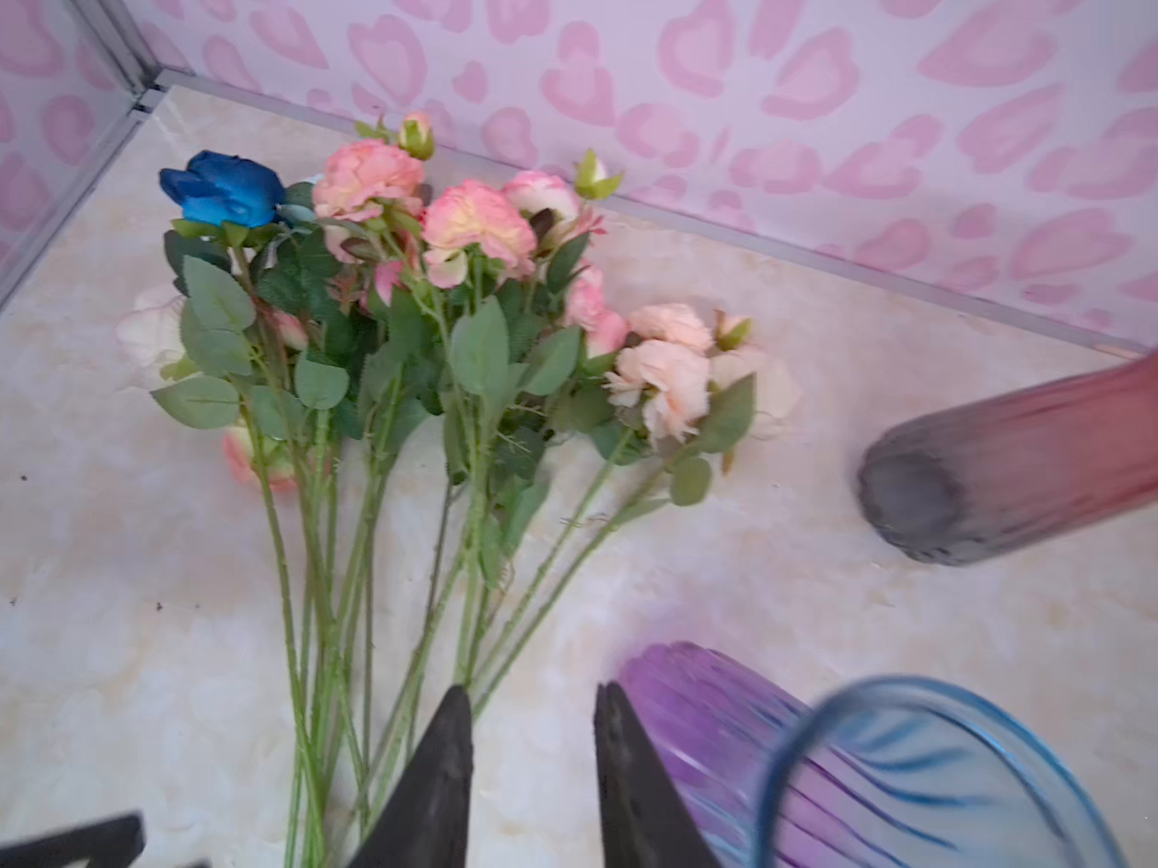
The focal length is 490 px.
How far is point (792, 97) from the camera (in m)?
0.377
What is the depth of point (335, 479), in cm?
35.5
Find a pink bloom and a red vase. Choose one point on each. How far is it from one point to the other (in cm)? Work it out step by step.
Pink bloom: at (370, 170), depth ≈ 30.0 cm
Red vase: at (992, 474), depth ≈ 29.2 cm
Offset in the image plane ≈ 41.6 cm
Depth offset = 30.0 - 29.2 = 0.8 cm
Total distance = √(offset in the image plane² + depth offset²) = √(41.6² + 0.8²) = 41.6 cm
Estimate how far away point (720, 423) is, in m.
0.339
